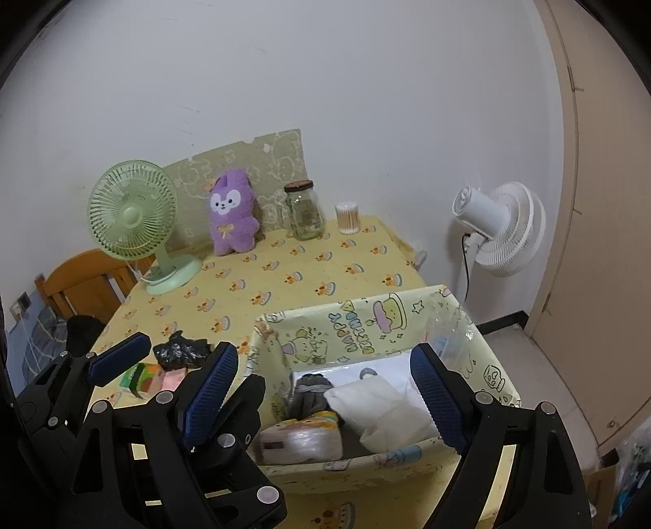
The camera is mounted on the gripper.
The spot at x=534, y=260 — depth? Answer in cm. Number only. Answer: 85.3
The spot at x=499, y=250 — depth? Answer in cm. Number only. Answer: 55.0
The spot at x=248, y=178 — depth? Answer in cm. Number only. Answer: 63.0
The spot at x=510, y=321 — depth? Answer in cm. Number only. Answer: 107.6
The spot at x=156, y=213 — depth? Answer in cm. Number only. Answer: 42.1
